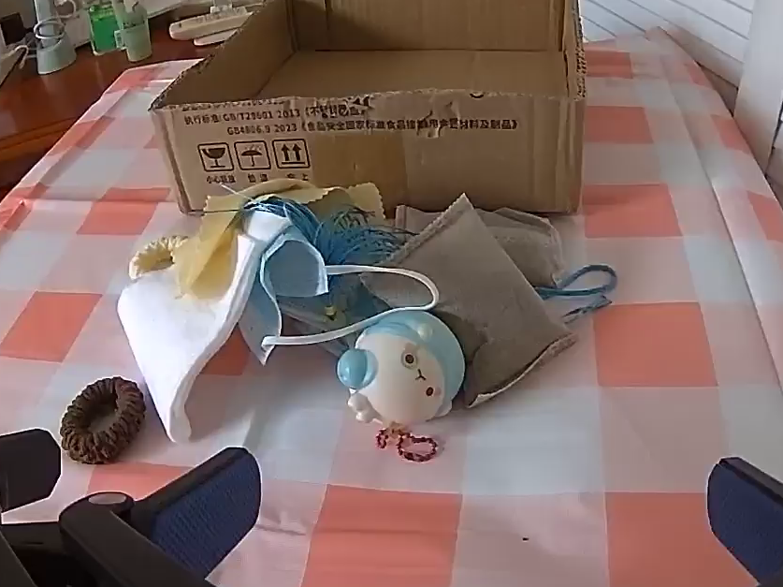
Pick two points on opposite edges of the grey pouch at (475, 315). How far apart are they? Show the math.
Actual size ≈ 7.6 cm
Edges: (415, 239), (523, 376)
Apparent size = √((523 - 415)² + (376 - 239)²) = 174 px
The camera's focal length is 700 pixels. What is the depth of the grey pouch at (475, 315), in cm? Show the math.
Depth = focal length × actual size / apparent size = 700 × 7.6 / 174 = 30.6 cm
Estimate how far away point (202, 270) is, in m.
0.289
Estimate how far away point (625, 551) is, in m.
0.237
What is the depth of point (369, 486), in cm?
26.4
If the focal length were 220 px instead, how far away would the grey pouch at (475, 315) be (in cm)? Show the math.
Depth = focal length × actual size / apparent size = 220 × 7.6 / 174 = 9.6 cm
